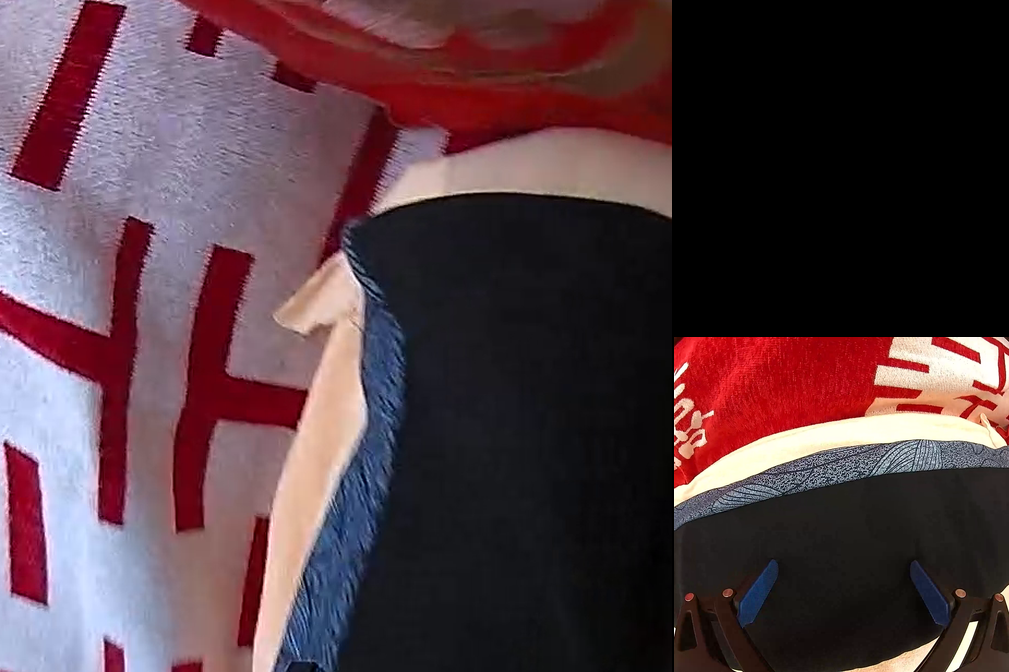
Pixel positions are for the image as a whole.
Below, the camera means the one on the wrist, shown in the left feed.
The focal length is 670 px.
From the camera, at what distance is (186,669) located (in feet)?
1.019

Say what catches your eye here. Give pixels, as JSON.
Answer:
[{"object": "dark navy fabric pants", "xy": [538, 462]}]

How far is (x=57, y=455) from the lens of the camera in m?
0.285

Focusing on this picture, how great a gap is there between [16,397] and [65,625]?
0.115 m

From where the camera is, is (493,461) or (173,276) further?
(173,276)

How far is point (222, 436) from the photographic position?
0.294 meters

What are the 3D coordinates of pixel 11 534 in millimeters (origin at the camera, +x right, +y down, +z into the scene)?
(-160, 84, 288)

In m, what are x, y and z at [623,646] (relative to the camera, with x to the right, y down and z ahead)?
(0.044, 0.047, 0.088)

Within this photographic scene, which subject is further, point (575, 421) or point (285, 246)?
point (285, 246)

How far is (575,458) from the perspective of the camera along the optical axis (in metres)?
0.101

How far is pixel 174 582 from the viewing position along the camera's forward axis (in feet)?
0.976

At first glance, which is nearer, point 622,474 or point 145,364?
point 622,474

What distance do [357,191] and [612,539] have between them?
221mm

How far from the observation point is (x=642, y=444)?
97 mm

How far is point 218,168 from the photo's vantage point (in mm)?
277

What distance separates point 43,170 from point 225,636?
239 mm

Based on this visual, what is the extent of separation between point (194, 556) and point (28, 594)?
9.2 cm

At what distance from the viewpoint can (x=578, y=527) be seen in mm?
97
